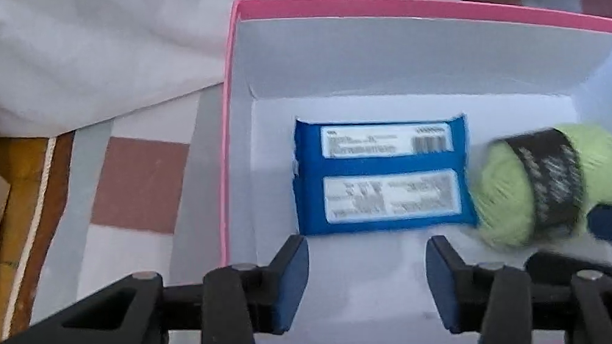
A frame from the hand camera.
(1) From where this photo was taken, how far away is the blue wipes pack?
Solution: Roughly 0.301 m
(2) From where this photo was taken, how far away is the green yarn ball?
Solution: Roughly 0.266 m
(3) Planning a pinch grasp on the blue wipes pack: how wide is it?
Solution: Roughly 0.073 m
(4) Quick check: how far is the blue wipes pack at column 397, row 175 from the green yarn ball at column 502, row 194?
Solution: Roughly 0.072 m
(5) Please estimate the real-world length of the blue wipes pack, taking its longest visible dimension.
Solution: Roughly 0.115 m
